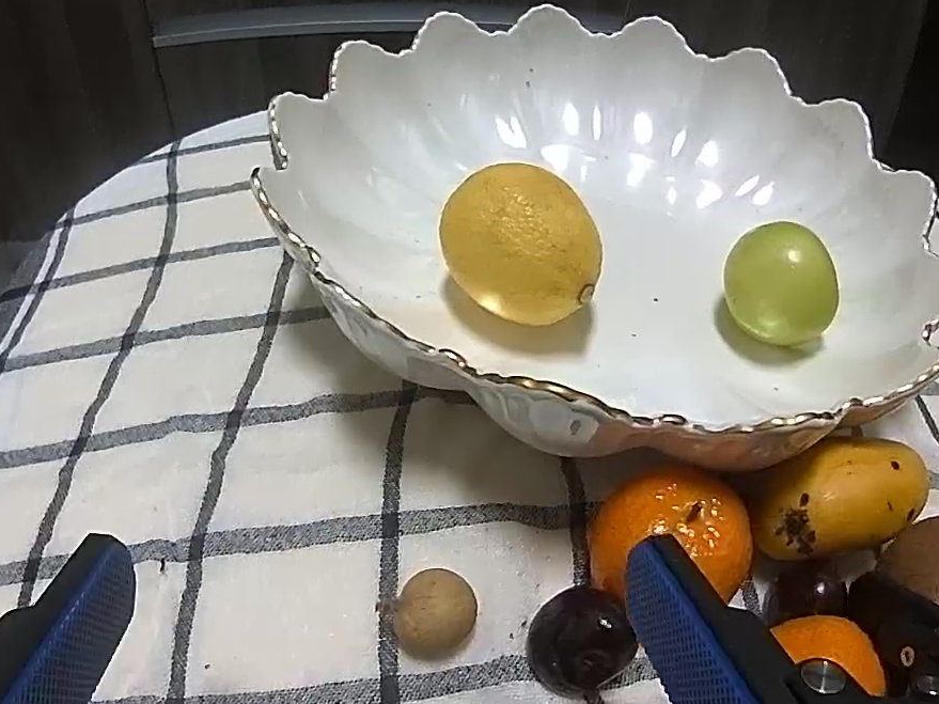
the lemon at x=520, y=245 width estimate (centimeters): 6.0
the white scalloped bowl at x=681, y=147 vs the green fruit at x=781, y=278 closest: green fruit
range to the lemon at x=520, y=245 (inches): 8.4
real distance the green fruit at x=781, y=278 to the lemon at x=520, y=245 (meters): 0.100
